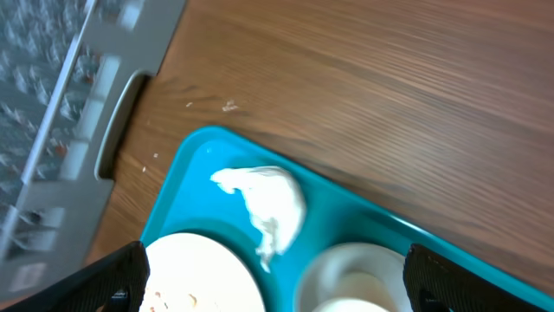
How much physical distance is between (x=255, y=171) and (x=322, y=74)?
0.128 meters

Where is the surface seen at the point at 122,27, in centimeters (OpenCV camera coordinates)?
(-16.8, -14.1, 30.7)

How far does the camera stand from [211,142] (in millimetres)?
338

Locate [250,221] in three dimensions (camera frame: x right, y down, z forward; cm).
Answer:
(-2.7, 7.6, 32.0)

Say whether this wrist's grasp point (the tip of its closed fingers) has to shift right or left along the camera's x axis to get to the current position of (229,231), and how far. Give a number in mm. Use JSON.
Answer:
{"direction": "left", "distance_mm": 52}

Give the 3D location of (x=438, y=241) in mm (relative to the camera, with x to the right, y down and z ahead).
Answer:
(151, 79, 256)

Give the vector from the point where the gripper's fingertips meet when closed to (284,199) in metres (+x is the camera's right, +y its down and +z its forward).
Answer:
(0.010, 0.010, 0.186)

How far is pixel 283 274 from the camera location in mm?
306

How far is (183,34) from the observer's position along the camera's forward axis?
0.364 meters

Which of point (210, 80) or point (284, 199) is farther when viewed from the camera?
point (210, 80)

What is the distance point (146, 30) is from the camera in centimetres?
33.3

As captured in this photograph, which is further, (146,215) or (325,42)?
(146,215)

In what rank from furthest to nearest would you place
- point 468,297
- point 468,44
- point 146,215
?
1. point 146,215
2. point 468,44
3. point 468,297

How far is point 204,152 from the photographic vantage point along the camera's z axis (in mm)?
342

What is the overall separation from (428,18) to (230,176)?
10.07 inches

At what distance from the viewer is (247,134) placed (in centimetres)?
33.0

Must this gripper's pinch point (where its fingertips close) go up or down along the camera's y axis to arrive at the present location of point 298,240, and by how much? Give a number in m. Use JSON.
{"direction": "down", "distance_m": 0.057}

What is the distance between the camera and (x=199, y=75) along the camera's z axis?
0.354 metres

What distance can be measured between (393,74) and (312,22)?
4.19 inches

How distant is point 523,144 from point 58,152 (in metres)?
0.463

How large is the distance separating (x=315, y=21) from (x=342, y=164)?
16.1 cm

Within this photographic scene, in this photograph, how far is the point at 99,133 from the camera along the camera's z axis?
0.339m

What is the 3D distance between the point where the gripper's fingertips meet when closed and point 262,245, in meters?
0.226

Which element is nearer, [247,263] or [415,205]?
[415,205]

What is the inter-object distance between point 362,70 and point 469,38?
0.329 feet

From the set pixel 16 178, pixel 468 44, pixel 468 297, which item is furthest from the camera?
pixel 16 178

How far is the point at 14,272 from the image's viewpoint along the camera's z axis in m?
0.318
